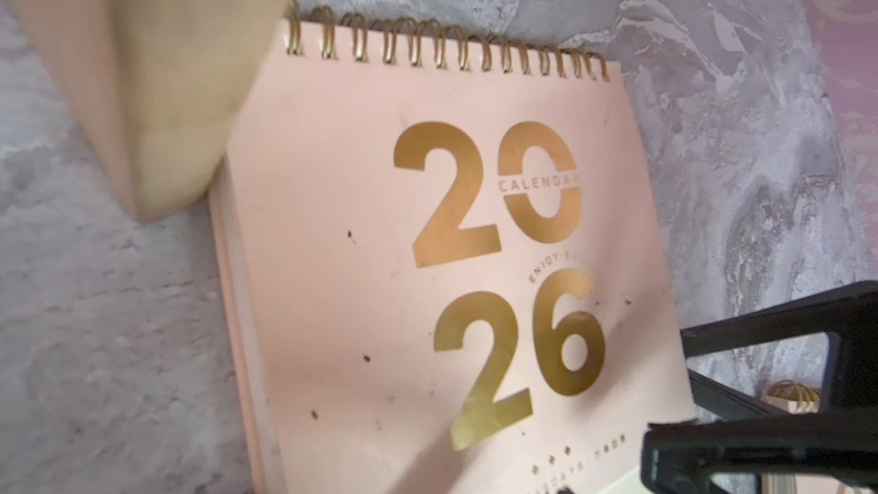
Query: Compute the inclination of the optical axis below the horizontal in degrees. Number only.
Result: 54
